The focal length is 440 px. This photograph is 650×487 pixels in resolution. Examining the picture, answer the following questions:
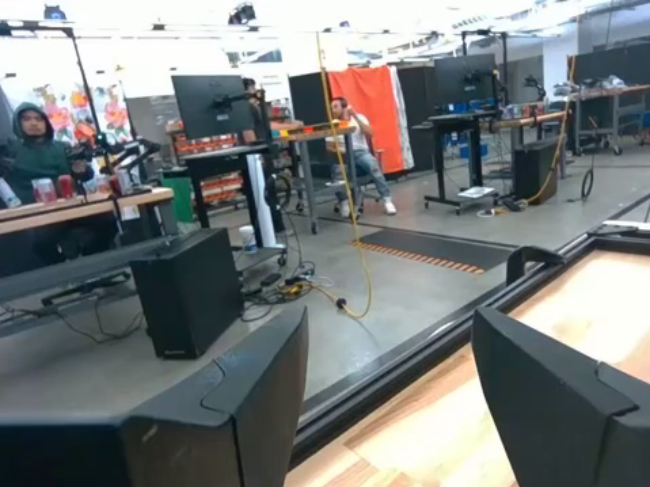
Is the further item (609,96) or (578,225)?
(609,96)

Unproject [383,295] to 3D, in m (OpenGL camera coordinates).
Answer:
(0.357, -0.313, -2.652)

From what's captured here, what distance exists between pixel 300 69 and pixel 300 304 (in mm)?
3643

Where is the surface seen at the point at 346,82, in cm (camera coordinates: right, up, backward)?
(22.9, 165.7, -451.8)

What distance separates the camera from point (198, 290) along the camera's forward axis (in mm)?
2415

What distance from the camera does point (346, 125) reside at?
3.94 meters

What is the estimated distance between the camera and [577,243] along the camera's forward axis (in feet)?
2.11

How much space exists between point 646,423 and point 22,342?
3.62 m

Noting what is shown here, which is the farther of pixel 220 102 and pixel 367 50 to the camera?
pixel 367 50

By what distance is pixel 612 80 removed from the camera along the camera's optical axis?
429.9cm

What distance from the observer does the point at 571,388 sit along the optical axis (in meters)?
0.06

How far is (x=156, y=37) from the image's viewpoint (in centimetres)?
474.4

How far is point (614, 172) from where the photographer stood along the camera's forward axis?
4252 mm

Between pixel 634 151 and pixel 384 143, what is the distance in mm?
2778

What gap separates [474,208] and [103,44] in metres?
3.92

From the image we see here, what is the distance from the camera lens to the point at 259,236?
3.53 m

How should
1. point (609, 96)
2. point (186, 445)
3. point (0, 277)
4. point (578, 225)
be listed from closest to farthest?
point (186, 445)
point (0, 277)
point (578, 225)
point (609, 96)

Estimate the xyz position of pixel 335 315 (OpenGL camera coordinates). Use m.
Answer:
(0.066, -0.412, -2.516)

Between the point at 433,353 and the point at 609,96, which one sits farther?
the point at 609,96

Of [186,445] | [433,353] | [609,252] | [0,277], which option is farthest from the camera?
[0,277]

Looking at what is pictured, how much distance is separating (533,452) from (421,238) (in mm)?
3554

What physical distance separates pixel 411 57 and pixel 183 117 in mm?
3514

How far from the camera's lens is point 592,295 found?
51.7 cm
